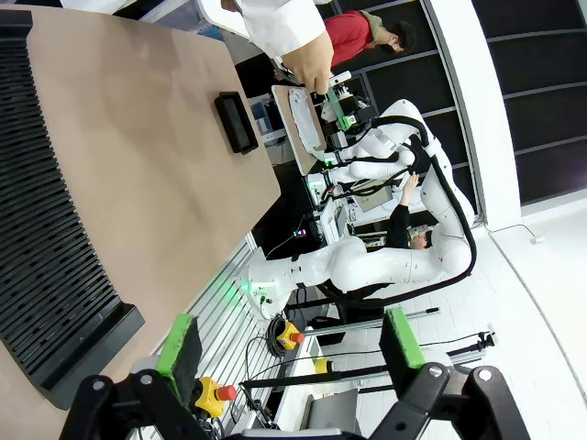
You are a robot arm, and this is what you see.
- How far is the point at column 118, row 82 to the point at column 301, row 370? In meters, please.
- approx 1.14 meters
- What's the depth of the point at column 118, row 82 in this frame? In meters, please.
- Its depth is about 0.52 meters.
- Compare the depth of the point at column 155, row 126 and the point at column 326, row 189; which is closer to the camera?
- Looks like the point at column 155, row 126.
